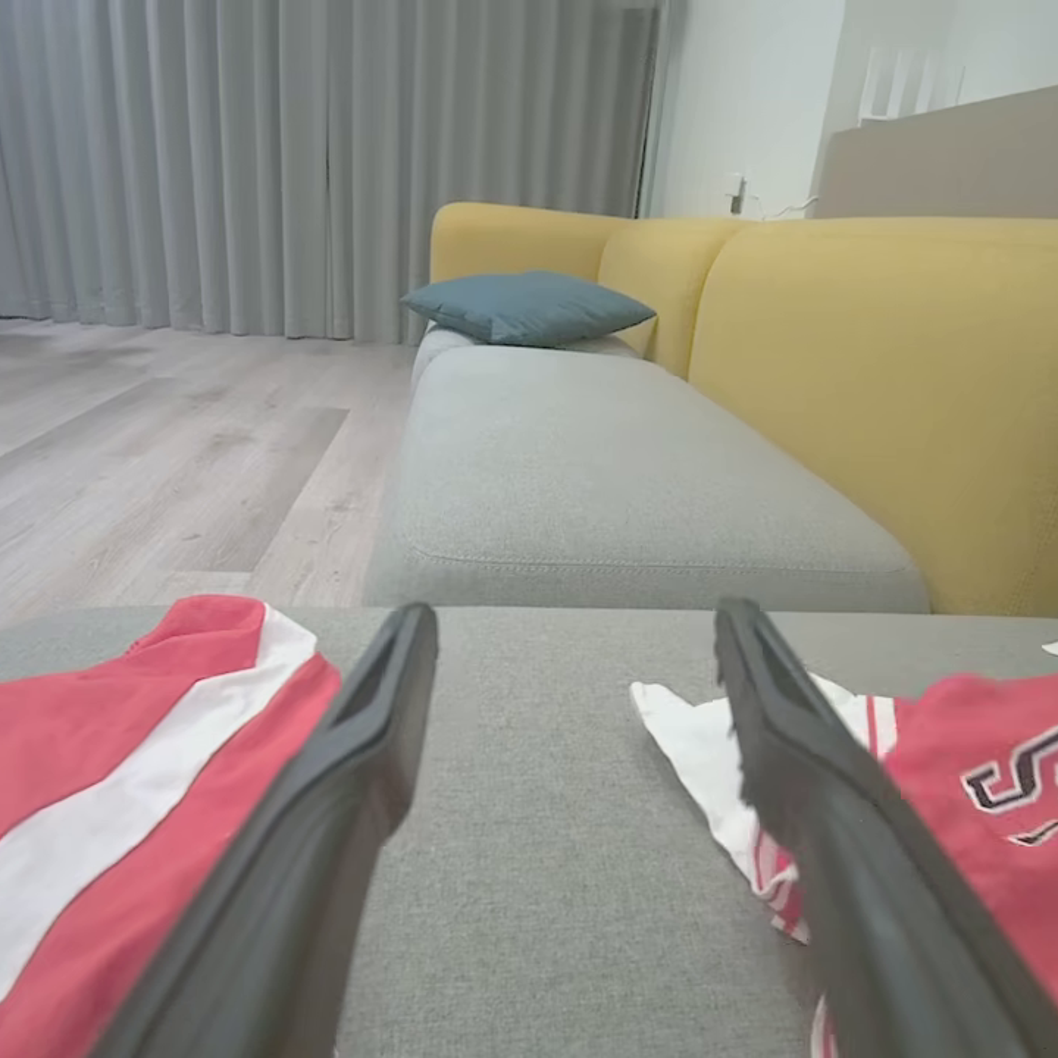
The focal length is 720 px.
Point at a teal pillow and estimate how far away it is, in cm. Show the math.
Position in the image: (542, 310)
Edges: (410, 308), (651, 308)
Span in the image = 651 - 410 = 241 px
Actual span ~ 61.1 cm
Distance from the camera = focal length * actual span / span in the image = 720 * 61.1 / 241 = 182.5 cm
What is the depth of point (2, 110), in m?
2.979
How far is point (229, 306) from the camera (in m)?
3.423
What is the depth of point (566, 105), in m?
3.300
